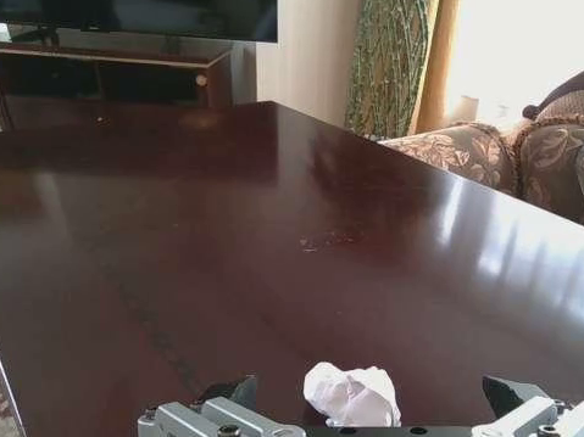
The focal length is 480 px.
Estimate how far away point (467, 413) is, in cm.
24.4
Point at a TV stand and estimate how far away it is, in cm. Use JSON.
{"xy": [99, 66], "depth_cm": 204.7}
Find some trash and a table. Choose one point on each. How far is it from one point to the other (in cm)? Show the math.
Trash: at (351, 396), depth ~ 22.3 cm
Table: at (209, 224), depth ~ 39.8 cm
Offset across the image ~ 15.4 cm
Depth offset = 39.8 - 22.3 = 17.5 cm
Distance = sqrt(offset across the image**2 + depth offset**2) = sqrt(15.4**2 + 17.5**2) = 23.3 cm
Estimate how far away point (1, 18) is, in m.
1.934
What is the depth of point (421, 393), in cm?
25.3
